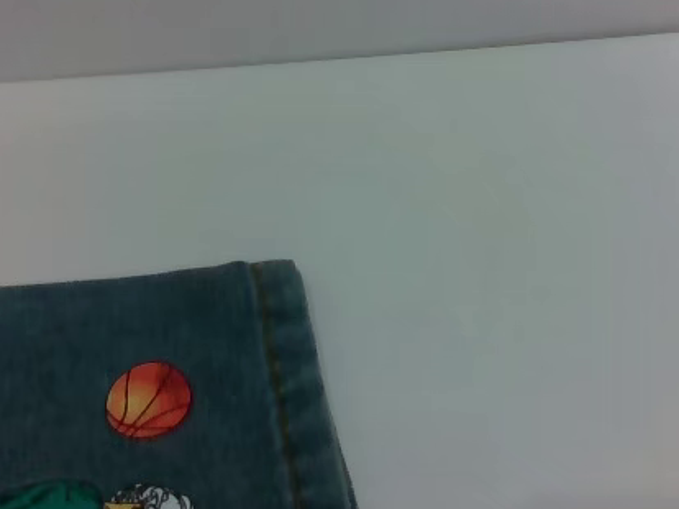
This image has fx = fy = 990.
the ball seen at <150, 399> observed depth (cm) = 33
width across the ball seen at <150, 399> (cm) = 3
